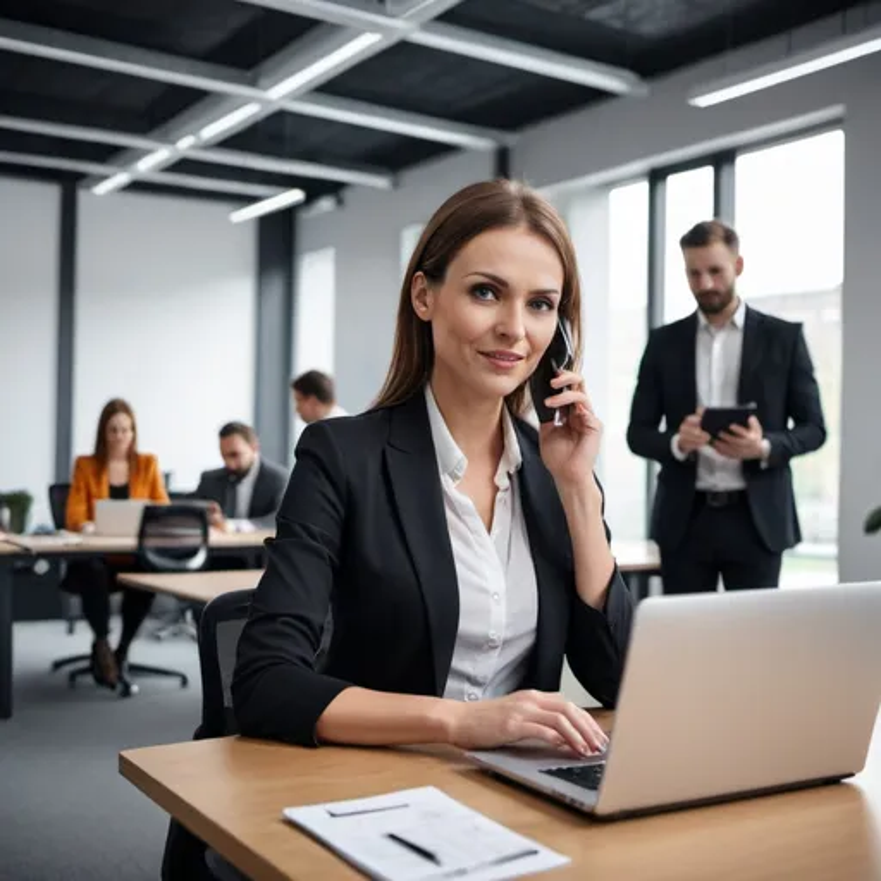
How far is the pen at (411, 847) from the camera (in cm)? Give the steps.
Edges: (387, 833), (440, 861)
Real size parallel to the image plane ~ 5.3 cm
Size in the image = sqrt((440 - 387)**2 + (861 - 833)**2) = 60 px
Focal length ~ 1120 px
Distance from the camera = focal length * real size / size in the image = 1120 * 5.3 / 60 = 98.9 cm
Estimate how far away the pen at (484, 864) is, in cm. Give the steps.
Edges: (442, 877), (537, 849)
Real size parallel to the image plane ~ 8.5 cm
Size in the image = sqrt((537 - 442)**2 + (877 - 849)**2) = 99 px
Distance from the camera = focal length * real size / size in the image = 1120 * 8.5 / 99 = 96.2 cm
